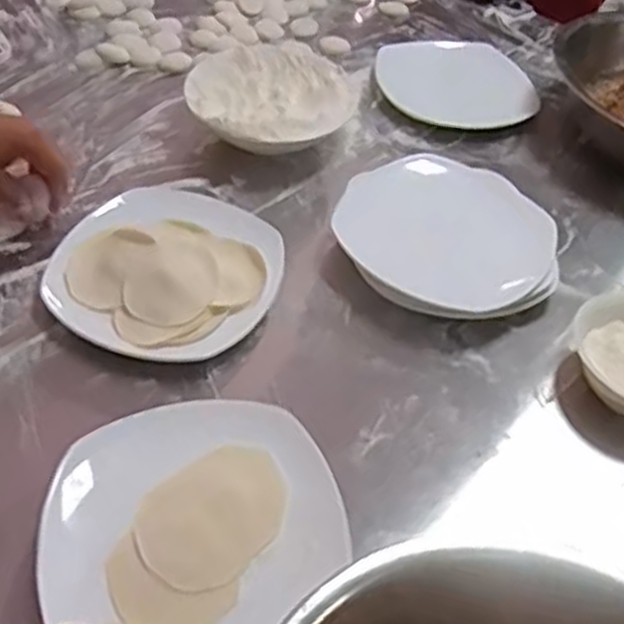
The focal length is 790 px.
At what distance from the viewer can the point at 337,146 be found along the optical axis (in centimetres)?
79.0

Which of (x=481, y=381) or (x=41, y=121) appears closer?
(x=481, y=381)

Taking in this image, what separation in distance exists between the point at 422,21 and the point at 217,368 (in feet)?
2.027

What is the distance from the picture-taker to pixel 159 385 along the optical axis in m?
0.588

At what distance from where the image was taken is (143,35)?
2.953 ft

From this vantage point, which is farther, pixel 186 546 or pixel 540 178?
pixel 540 178

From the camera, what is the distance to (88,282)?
2.056 feet

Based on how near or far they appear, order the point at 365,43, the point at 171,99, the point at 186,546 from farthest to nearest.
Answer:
the point at 365,43, the point at 171,99, the point at 186,546

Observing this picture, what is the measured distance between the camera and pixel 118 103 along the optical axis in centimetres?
81.5

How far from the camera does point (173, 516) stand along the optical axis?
516 mm

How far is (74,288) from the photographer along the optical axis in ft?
2.050

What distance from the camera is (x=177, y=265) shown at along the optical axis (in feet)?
2.066

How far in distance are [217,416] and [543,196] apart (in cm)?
40.5

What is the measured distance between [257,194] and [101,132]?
18.1 centimetres

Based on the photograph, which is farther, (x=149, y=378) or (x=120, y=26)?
(x=120, y=26)

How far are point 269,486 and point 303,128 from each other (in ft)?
1.123

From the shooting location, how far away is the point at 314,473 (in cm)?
54.1

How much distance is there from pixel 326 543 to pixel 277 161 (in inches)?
14.95

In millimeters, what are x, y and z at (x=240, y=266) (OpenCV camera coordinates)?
(-59, -39, 651)

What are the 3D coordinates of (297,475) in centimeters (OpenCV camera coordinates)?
(-1.0, 10.3, 54.0)

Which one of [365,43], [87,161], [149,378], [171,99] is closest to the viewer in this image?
[149,378]

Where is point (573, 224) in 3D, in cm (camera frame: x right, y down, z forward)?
(25.0, -8.6, 75.2)

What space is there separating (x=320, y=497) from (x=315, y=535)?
2.4 centimetres
